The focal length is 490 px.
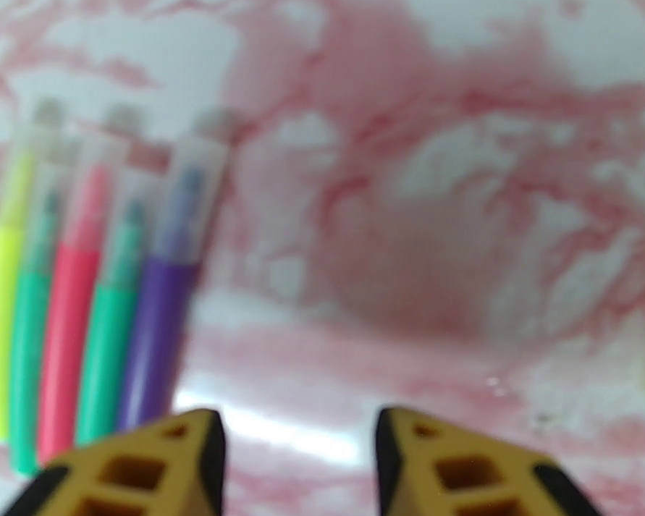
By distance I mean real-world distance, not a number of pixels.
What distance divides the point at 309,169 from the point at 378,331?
0.051 meters

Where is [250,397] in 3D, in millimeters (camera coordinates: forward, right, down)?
(148, -22, 45)

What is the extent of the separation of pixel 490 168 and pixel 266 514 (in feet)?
0.456

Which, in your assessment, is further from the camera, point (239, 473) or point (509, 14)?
point (239, 473)

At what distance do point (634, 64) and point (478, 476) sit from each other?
0.431 feet

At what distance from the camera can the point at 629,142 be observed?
125 mm

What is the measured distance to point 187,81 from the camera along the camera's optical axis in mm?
134

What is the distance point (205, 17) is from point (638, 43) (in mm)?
141

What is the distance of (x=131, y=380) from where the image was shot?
13.9cm

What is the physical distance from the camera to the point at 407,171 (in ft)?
0.437

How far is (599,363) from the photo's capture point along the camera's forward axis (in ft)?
0.451

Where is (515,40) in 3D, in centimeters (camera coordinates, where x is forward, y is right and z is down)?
(12.4, 5.8, -6.2)

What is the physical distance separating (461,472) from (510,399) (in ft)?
0.253

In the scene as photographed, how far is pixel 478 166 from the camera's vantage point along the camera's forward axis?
0.430 feet

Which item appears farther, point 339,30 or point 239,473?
point 239,473

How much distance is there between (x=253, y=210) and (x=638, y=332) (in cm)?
13.3

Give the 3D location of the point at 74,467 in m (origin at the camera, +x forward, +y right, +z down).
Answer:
(0.064, -0.039, 0.035)

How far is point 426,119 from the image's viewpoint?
0.428ft

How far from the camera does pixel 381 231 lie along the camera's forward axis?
137mm

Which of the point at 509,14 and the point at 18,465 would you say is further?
the point at 18,465

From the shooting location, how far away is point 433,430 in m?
0.081
